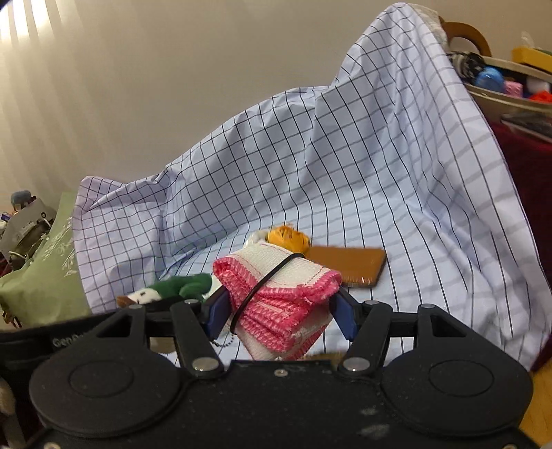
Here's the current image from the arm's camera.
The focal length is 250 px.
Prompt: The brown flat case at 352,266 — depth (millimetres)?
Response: 386 millimetres

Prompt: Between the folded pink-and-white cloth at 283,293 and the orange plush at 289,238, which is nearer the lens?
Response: the folded pink-and-white cloth

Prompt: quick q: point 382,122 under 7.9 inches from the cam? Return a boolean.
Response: false

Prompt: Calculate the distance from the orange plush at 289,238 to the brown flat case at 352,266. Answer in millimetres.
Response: 127 millimetres

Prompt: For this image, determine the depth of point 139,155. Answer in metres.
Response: 0.626 metres

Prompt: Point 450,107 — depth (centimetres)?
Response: 28.5 centimetres

